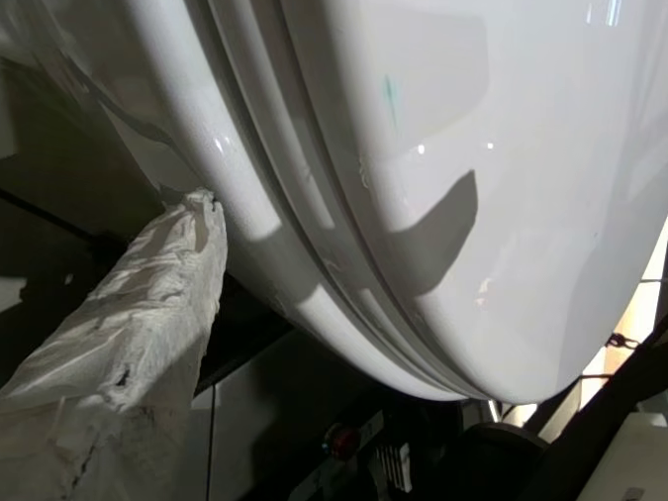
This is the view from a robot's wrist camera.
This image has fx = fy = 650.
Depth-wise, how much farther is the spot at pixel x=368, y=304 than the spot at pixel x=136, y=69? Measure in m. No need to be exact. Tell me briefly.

Approximately 0.03 metres.

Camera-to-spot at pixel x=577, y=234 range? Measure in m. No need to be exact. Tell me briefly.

0.22 metres from the camera.

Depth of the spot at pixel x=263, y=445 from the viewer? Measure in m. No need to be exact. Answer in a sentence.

It's about 0.43 metres away.

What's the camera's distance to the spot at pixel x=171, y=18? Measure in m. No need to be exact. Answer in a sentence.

The spot at pixel x=171, y=18 sits about 0.13 metres away.

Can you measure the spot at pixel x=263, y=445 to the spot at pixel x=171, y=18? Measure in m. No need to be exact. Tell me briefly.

Looks like 0.35 metres.

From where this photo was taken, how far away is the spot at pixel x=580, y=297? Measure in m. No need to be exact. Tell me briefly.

Around 0.24 metres.

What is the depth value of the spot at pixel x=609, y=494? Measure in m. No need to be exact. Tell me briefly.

Maybe 0.35 metres.

